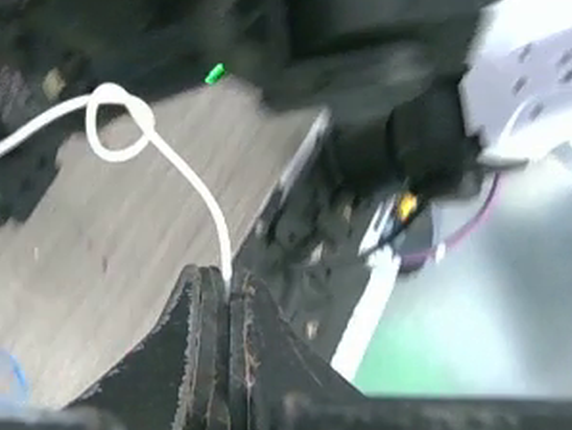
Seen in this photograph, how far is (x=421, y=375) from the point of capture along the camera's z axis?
1.957ft

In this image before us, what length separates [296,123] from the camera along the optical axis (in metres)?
0.568

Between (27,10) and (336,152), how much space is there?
1.247ft

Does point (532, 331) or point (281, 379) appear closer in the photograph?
point (281, 379)

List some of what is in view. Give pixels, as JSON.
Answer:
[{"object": "white cable", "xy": [96, 104]}]

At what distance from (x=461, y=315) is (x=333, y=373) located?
0.572m

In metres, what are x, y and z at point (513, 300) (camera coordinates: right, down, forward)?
(0.203, 0.076, 0.692)

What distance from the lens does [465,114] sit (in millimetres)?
455

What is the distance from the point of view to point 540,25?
0.839ft

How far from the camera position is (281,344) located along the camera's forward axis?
10.0 centimetres

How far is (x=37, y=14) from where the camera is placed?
198mm

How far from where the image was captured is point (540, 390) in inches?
27.11

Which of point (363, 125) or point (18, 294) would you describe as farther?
point (363, 125)

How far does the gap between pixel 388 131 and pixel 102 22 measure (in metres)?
0.327

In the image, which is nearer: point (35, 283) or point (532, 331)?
point (35, 283)

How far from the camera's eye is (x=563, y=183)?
2.577ft

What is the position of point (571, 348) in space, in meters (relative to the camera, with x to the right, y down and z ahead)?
(0.269, 0.126, 0.732)

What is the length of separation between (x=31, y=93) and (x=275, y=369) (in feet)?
0.684
